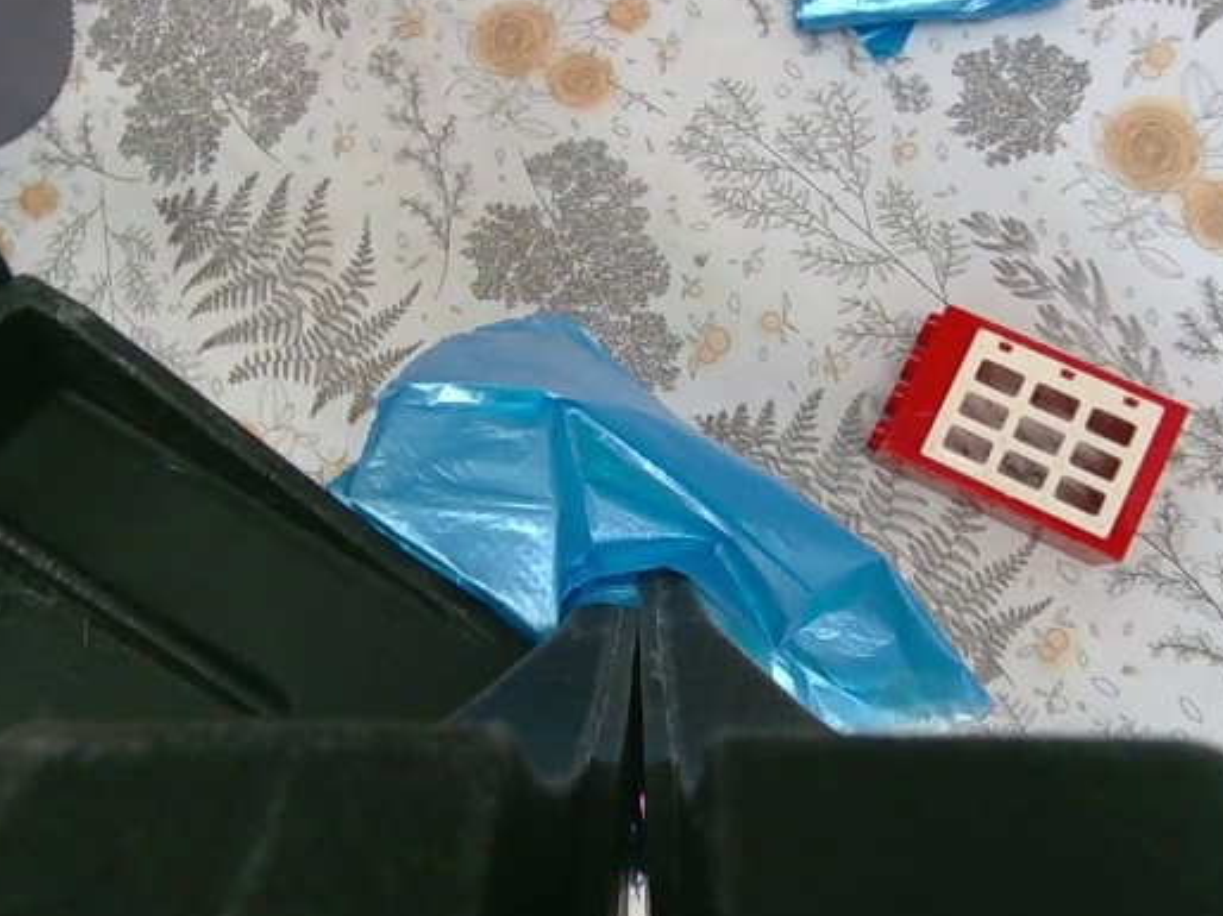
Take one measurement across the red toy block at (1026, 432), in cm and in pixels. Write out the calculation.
Physical size ≈ 6.4 cm
Opposite edges: (992, 509), (1062, 355)
Apparent size = √((1062 − 992)² + (509 − 355)²) = 169 px
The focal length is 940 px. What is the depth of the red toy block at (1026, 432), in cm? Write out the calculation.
Distance from the camera = focal length × physical size / apparent size = 940 × 6.4 / 169 = 35.6 cm
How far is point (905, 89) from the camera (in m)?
0.412
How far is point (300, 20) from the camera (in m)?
0.458
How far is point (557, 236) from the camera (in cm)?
42.1
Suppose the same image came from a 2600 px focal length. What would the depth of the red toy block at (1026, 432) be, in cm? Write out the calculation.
Distance from the camera = focal length × physical size / apparent size = 2600 × 6.4 / 169 = 98.5 cm
